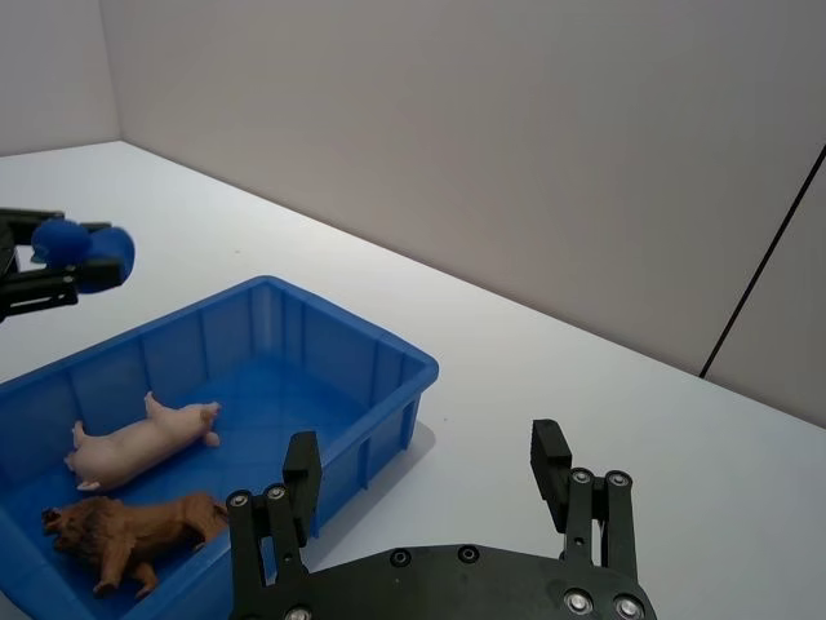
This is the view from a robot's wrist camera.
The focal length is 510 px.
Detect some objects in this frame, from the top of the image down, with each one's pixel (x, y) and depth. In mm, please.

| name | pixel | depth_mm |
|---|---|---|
| blue plastic bin | [280, 359] | 439 |
| pink pig figurine | [103, 463] | 298 |
| brown lion figurine | [116, 539] | 250 |

